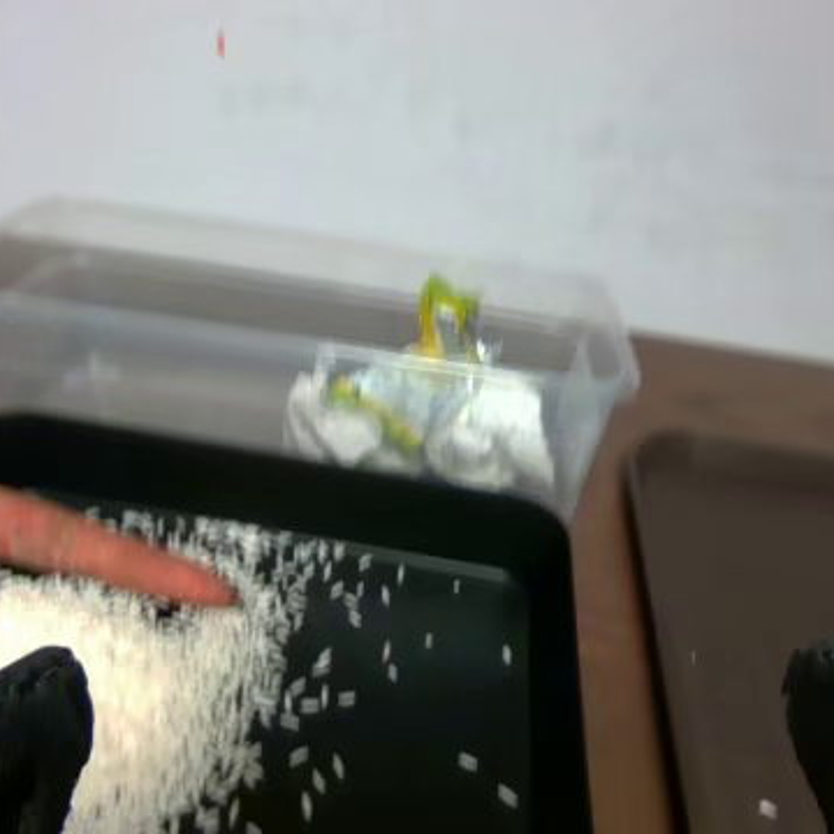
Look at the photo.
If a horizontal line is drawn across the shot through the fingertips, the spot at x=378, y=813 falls below it.
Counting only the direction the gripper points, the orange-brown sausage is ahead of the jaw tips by 18.2 centimetres.
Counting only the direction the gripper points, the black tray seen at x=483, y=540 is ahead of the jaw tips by 21.9 centimetres.
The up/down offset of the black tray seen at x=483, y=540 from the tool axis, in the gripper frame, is 13.3 centimetres down.
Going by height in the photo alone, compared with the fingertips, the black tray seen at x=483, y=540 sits higher.
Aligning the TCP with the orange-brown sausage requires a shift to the left.
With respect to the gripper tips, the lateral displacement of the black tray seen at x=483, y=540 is 2.3 centimetres right.
